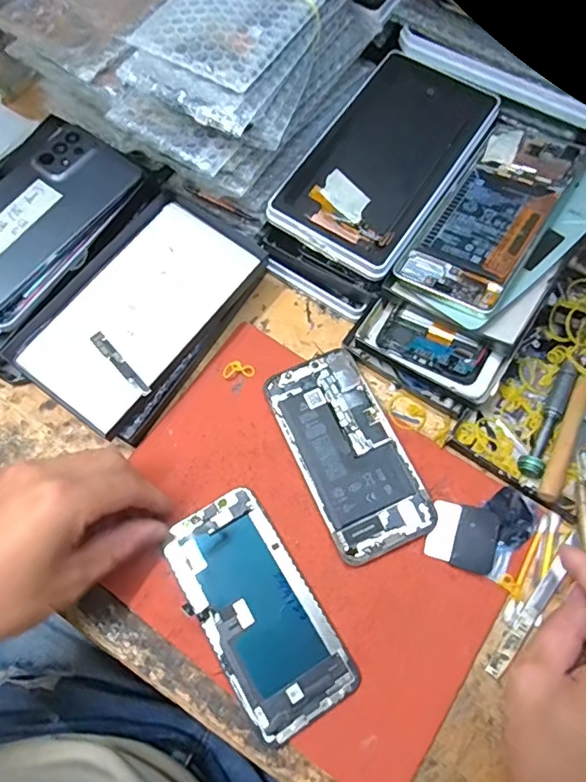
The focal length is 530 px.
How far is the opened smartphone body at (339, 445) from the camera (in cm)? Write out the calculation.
Edge pixels: (307, 361), (397, 548)
True size parallel to the image plane: about 14.0 cm
Size in the image = sqrt((397 - 307)^2 + (548 - 361)^2) = 208 px
Depth = focal length * true size / size in the image = 530 * 14.0 / 208 = 35.7 cm
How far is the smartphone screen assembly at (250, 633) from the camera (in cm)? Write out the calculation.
Edge pixels: (191, 513), (315, 721)
True size parallel to the image plane: about 14.7 cm
Size in the image = sqrt((315 - 191)^2 + (721 - 513)^2) = 242 px
Depth = focal length * true size / size in the image = 530 * 14.7 / 242 = 32.2 cm
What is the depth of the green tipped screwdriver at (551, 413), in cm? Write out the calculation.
Edge pixels: (569, 361), (526, 477)
True size parallel to the image plane: about 8.3 cm
Size in the image = sqrt((569 - 526)^2 + (477 - 361)^2) = 124 px
Depth = focal length * true size / size in the image = 530 * 8.3 / 124 = 35.5 cm
